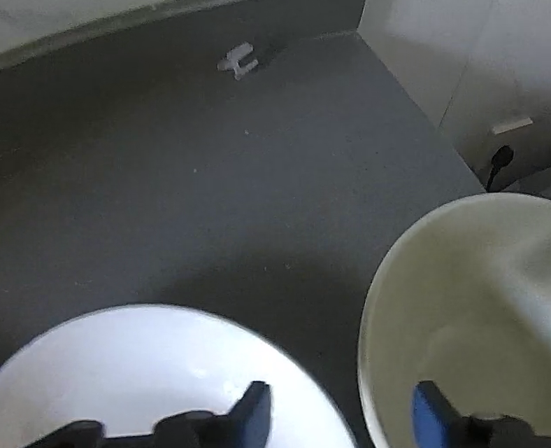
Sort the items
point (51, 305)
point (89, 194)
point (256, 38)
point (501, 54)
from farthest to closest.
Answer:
point (501, 54) > point (256, 38) > point (89, 194) > point (51, 305)

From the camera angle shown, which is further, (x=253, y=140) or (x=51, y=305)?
(x=253, y=140)

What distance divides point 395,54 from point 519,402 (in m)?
0.335

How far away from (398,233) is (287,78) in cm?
13.7

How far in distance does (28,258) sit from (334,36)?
0.871ft

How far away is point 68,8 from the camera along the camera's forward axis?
11.05 inches

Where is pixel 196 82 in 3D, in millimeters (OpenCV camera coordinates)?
(-55, -95, 339)

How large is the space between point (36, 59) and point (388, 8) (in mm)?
274

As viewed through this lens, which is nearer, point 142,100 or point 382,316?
point 382,316

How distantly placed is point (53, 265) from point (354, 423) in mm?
175

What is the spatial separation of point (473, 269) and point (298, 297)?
8.8 centimetres

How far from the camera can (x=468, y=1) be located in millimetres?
423

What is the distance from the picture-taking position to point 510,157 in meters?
0.709

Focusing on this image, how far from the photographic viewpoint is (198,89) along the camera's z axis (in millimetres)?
336

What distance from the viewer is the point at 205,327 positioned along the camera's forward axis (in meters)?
0.213

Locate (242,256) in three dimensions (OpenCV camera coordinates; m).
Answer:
(-0.017, 0.017, 0.271)

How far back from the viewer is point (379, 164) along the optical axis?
0.312 meters

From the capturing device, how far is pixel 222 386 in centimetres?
21.5

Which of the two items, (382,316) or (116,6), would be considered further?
(116,6)

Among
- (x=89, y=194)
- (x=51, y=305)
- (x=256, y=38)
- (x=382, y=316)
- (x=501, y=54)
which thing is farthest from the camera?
(x=501, y=54)

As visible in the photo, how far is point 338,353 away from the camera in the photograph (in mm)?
245

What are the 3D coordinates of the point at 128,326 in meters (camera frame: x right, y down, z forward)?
(-0.064, 0.043, 0.213)

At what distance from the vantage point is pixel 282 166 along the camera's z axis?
0.305 metres
